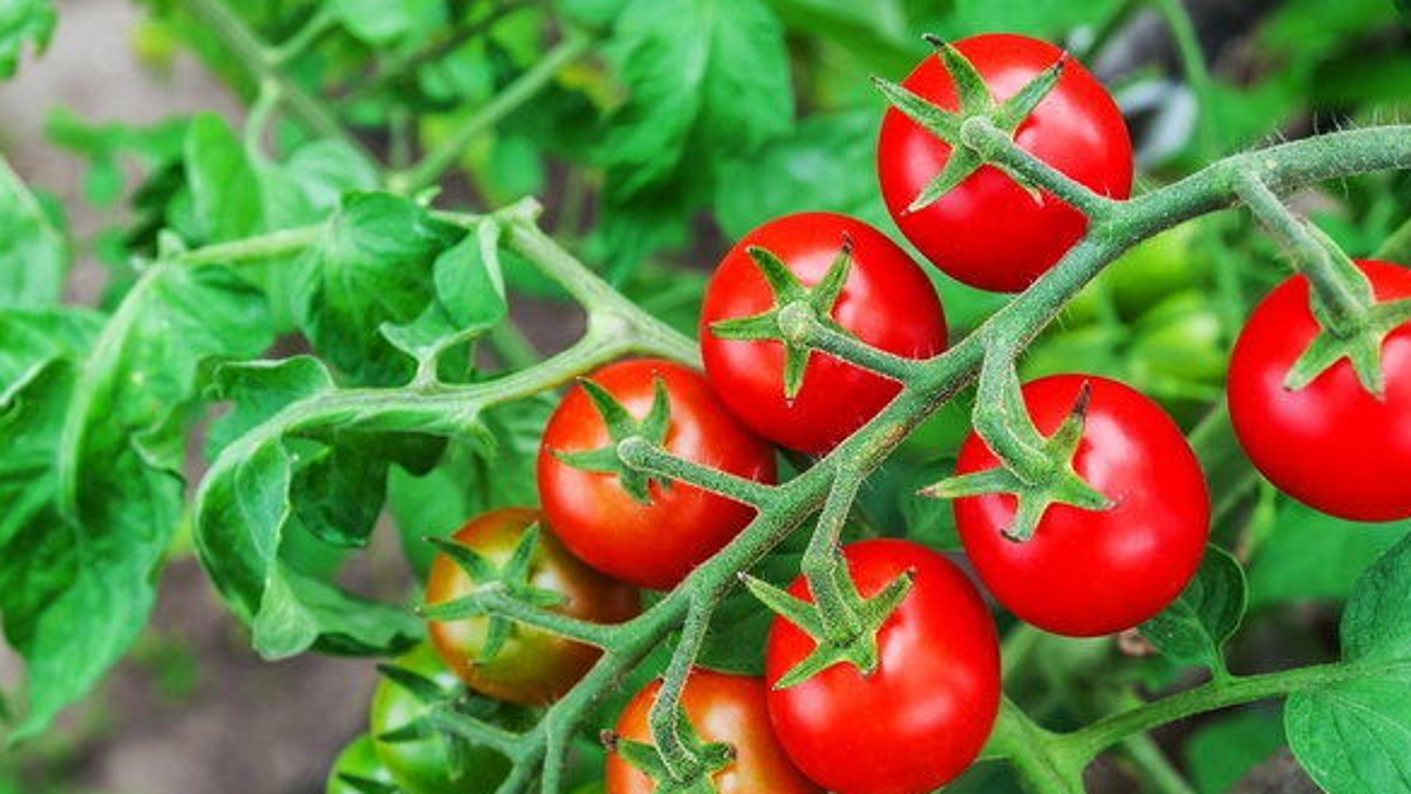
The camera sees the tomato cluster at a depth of 0.168m.
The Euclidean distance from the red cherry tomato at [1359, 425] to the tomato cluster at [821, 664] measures 0.056m.
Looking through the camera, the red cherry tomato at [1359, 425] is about 0.163m away.
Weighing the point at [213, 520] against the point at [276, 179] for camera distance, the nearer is the point at [213, 520].
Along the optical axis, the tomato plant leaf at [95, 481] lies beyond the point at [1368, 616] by 0.045m.
